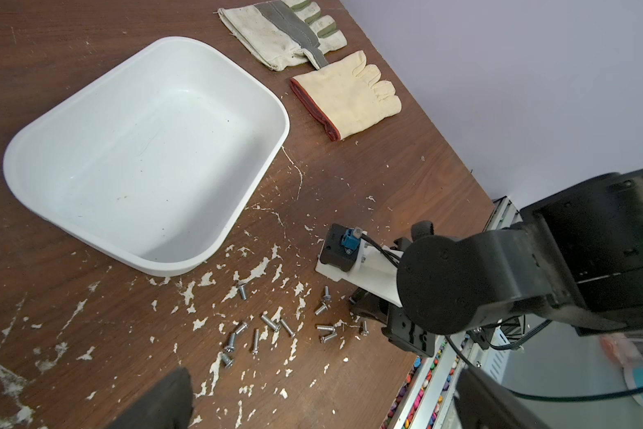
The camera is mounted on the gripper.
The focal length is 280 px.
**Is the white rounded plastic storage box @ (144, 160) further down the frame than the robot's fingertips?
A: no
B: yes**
A

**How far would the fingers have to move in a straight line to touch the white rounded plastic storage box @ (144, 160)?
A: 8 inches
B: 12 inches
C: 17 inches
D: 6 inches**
B

